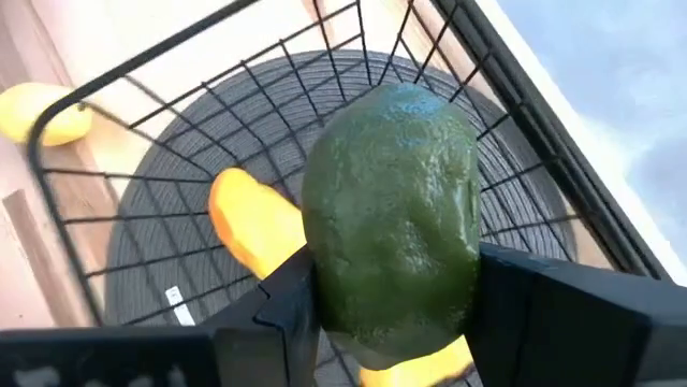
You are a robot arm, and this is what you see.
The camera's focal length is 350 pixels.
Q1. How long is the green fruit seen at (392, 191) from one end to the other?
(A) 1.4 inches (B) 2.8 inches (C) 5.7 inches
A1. B

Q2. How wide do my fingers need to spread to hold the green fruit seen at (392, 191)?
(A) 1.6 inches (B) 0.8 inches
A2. A

